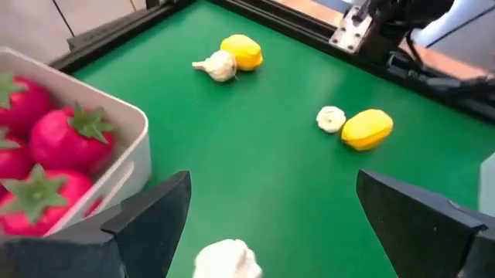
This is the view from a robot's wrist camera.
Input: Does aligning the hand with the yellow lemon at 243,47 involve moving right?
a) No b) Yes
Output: a
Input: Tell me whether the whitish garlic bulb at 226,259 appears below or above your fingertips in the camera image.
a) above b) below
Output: b
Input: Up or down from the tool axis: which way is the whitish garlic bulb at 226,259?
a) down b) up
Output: a
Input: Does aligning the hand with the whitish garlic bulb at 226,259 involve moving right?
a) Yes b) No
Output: b
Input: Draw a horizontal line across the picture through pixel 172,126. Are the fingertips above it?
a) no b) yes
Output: a
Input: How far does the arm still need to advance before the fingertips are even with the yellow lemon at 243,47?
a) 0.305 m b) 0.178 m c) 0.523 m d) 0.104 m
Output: a
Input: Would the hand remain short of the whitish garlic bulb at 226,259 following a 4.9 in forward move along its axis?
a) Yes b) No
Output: b
